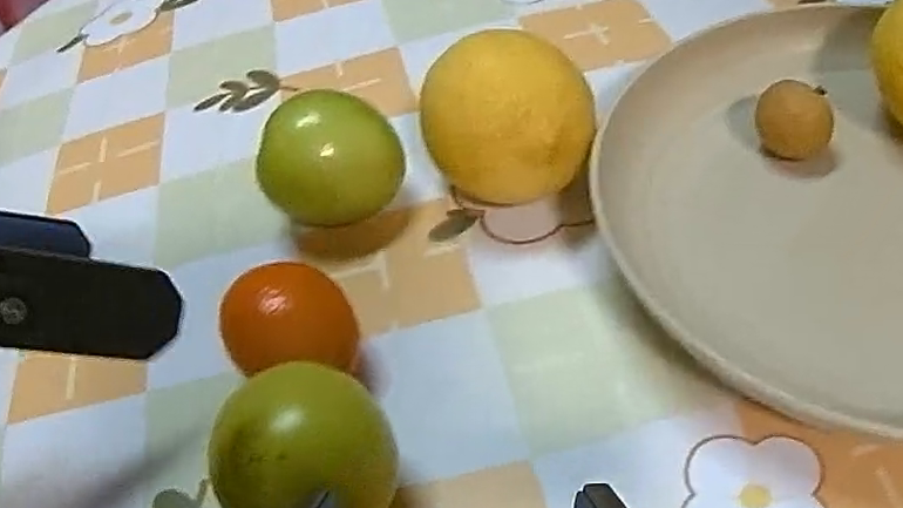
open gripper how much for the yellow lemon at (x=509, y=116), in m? 0.055
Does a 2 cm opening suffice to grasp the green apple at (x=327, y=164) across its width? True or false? false
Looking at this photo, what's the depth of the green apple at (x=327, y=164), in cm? 27.5
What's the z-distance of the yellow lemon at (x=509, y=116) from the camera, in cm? 25.6
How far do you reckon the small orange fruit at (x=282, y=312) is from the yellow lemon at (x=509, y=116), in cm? 8.8
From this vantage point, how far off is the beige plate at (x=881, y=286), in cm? 23.7
